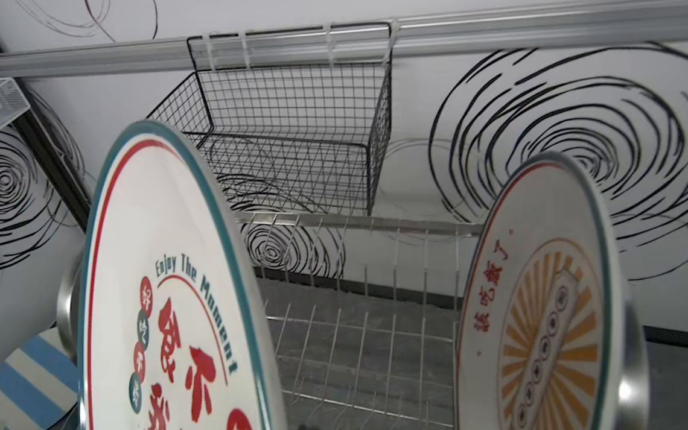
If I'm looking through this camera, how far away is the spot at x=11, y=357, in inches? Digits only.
25.9
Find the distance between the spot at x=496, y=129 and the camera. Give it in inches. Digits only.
21.3
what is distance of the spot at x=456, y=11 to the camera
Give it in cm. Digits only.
45.7
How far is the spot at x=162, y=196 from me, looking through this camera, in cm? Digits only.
14.8
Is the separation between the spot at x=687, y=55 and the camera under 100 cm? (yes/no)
Yes.
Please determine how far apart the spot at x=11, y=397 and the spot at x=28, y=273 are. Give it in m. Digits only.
0.228
